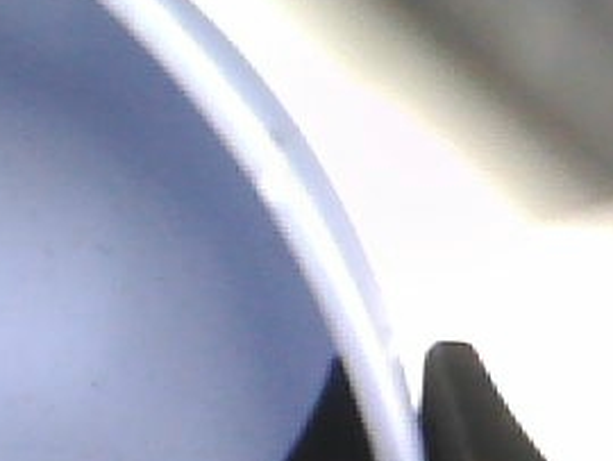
Relative to the camera, pixel <153, 316> sits at a depth of 0.16 meters.
Pixel <135, 298> is at a depth of 0.16 meters.
distance from pixel <153, 123> to pixel <37, 30> is roughly 0.02 meters
Seen from the camera, pixel <205, 105> lies at a depth of 0.12 meters.
The depth at pixel <153, 123> is 0.14 meters.
